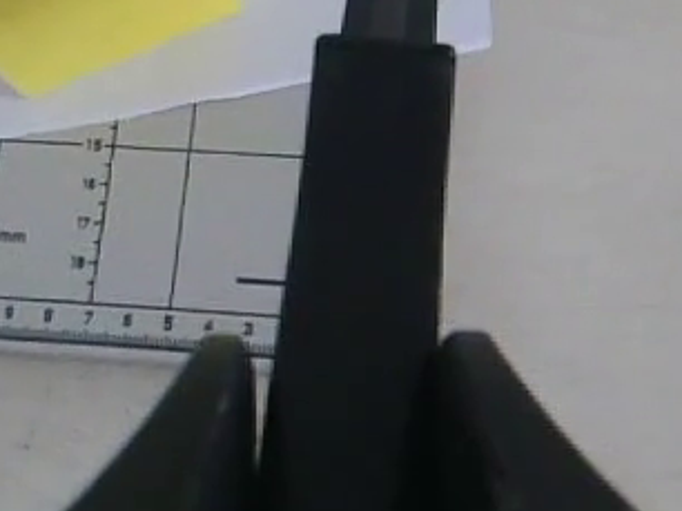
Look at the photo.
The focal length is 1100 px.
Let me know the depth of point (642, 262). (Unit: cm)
Roughly 30.1 centimetres from the viewpoint.
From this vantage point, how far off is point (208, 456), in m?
About 0.088 metres.
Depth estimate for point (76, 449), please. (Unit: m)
About 0.308 metres.
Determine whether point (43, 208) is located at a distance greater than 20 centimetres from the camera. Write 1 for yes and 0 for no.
1
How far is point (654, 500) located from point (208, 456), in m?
The distance is about 0.227 metres.
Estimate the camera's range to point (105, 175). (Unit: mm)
Around 280 millimetres.
